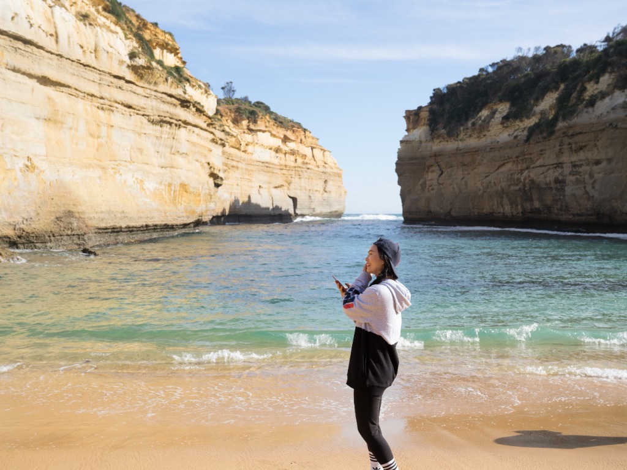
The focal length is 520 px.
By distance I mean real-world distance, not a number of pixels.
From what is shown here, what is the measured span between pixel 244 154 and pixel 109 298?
40741mm

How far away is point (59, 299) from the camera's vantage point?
9.04 metres

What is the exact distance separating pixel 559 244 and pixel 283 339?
17.5 metres

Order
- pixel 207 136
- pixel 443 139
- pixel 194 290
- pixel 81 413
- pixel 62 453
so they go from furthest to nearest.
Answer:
pixel 443 139
pixel 207 136
pixel 194 290
pixel 81 413
pixel 62 453

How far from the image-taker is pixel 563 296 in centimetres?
993

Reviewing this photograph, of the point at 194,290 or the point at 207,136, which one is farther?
the point at 207,136

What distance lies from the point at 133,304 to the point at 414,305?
4.94 metres

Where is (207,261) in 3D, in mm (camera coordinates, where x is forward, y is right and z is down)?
(15359, -3166, 785)

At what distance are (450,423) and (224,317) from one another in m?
4.71

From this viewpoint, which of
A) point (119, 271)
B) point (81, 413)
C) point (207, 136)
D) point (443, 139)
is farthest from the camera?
point (443, 139)

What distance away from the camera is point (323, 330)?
286 inches

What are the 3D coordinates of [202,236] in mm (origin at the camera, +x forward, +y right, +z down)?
(25844, -5543, 92)

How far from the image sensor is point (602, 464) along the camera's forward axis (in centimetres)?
344

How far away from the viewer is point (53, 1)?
16.4 meters

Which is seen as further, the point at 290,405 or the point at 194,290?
the point at 194,290

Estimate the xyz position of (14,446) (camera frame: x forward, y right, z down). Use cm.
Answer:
(363, -211, 149)

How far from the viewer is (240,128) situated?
168 ft

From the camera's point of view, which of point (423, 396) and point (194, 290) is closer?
point (423, 396)

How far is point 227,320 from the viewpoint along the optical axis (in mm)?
8000

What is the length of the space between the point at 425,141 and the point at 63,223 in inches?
1313

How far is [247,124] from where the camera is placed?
5222cm

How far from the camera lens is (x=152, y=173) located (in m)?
21.6

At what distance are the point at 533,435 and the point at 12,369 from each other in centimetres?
510
